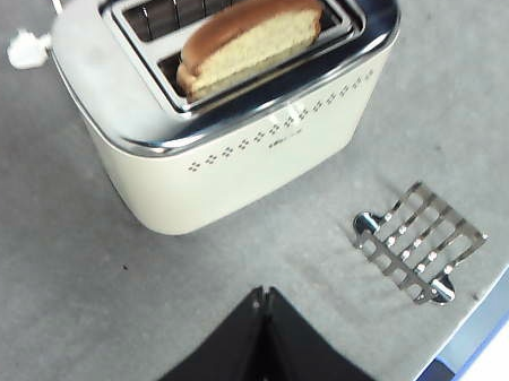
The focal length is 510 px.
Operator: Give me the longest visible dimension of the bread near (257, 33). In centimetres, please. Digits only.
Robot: 10.8
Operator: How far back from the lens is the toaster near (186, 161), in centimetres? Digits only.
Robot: 34.7
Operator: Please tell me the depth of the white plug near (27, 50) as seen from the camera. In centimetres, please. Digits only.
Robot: 54.6
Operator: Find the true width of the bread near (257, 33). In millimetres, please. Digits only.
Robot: 47
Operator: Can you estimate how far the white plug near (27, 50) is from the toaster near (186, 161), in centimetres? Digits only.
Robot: 31.0
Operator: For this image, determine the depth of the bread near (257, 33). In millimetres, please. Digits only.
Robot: 339
